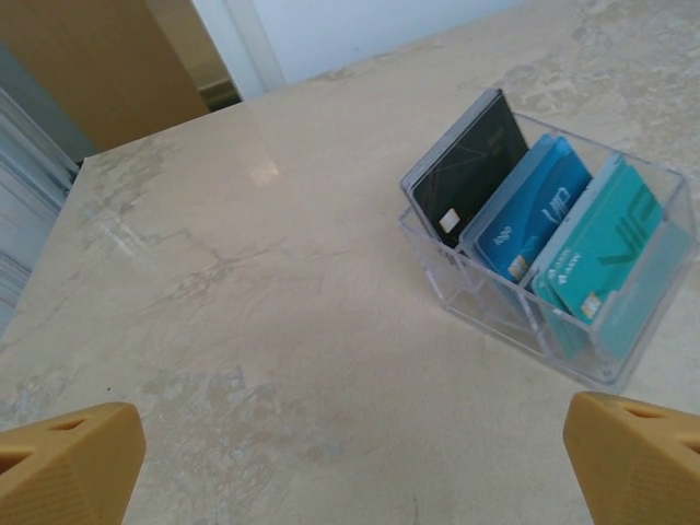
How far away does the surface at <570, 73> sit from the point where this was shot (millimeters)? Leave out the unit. 353
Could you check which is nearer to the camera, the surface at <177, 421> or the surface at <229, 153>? surface at <177, 421>
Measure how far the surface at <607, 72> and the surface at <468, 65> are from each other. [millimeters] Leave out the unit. 120
